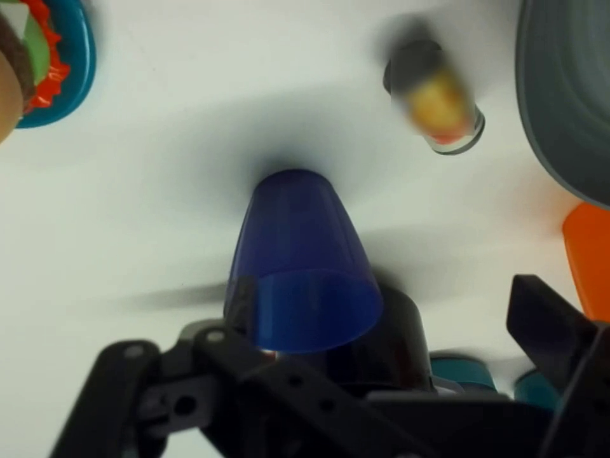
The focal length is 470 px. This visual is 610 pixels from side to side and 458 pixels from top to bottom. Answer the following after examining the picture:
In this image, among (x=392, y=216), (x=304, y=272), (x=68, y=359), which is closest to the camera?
(x=304, y=272)

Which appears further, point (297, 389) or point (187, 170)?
point (187, 170)

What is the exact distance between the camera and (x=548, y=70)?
169 millimetres

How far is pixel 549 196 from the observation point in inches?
11.62

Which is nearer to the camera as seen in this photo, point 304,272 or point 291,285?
point 304,272

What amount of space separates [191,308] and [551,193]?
266 mm

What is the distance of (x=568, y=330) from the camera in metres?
0.128

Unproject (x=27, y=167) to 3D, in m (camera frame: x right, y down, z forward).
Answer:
(-0.150, -0.033, 0.247)

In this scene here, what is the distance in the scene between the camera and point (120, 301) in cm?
35.1

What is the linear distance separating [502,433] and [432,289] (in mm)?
286

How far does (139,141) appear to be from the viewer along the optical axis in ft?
0.785

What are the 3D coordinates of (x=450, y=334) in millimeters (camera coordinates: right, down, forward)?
(132, 96, 428)

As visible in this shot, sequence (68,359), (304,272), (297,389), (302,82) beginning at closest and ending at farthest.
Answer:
(297,389) < (304,272) < (302,82) < (68,359)

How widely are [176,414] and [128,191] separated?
0.181 meters

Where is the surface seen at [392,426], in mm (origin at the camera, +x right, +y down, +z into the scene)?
(14, 33, 78)

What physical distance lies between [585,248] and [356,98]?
0.172 metres

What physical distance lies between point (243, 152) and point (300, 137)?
0.105ft

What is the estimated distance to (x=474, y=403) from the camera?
96 mm

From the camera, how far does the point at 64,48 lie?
18.5cm

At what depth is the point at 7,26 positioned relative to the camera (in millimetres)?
155

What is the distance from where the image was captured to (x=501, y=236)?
0.322m

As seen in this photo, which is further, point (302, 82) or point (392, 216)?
point (392, 216)

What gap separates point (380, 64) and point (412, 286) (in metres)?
0.194
